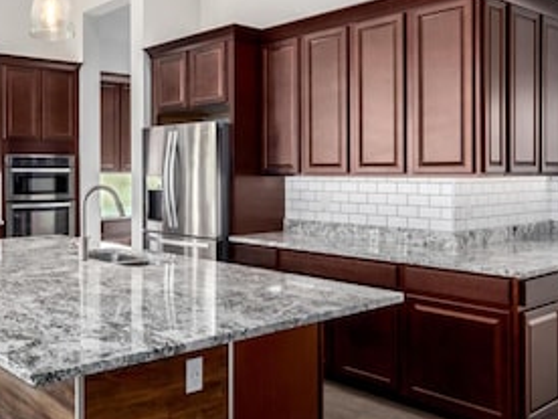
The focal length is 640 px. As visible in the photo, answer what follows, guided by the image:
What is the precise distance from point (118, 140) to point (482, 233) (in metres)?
5.17

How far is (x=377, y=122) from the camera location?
435 centimetres

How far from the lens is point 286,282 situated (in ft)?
9.27

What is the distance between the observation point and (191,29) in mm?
5944

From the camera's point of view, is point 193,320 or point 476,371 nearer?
point 193,320

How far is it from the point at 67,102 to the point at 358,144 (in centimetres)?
323

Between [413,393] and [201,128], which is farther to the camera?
[201,128]

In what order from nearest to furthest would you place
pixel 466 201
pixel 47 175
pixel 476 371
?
pixel 476 371 < pixel 466 201 < pixel 47 175

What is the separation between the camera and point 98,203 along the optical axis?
6928 mm

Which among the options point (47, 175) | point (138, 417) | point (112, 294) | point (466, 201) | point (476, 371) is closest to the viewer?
point (138, 417)

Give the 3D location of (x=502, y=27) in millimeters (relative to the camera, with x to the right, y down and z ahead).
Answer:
(1246, -1068, 4071)

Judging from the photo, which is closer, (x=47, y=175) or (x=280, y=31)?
(x=280, y=31)

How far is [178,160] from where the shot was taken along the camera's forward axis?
5.07 m

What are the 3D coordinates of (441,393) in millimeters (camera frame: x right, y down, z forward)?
(843, 1001, 3869)

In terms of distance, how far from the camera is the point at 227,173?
4830mm

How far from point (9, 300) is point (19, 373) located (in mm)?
842

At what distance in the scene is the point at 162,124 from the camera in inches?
221

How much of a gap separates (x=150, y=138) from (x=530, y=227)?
291cm

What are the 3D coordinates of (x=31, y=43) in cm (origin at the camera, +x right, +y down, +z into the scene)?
(-265, -179, 644)

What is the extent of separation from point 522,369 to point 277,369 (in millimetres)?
1566

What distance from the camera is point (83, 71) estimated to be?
21.2ft

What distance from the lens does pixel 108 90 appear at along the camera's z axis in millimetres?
8135

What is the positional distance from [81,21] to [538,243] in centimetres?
457
